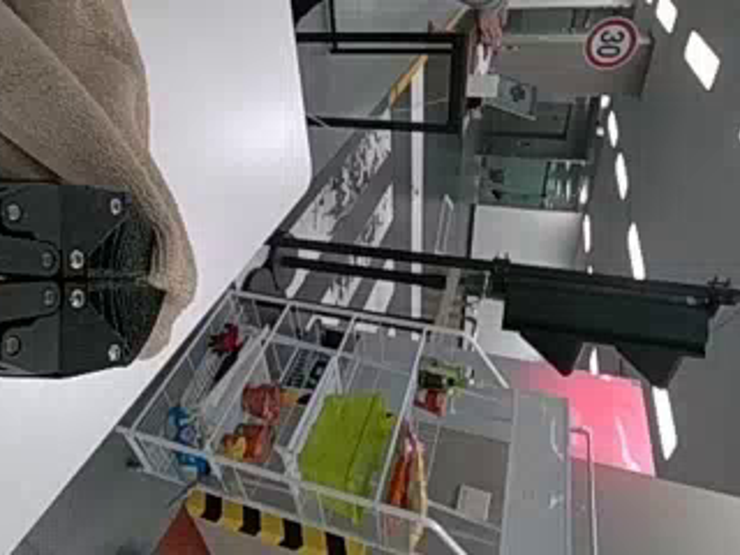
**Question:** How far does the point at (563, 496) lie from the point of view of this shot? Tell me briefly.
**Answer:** 1.63 m or so.

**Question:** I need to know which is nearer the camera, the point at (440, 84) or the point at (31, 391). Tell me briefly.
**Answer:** I'd say the point at (31, 391).

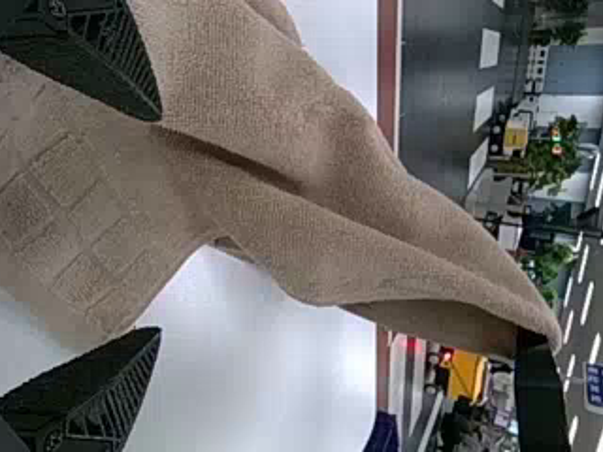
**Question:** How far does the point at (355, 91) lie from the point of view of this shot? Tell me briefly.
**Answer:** 0.49 m or so.

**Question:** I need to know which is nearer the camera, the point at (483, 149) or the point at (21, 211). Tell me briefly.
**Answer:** I'd say the point at (21, 211).

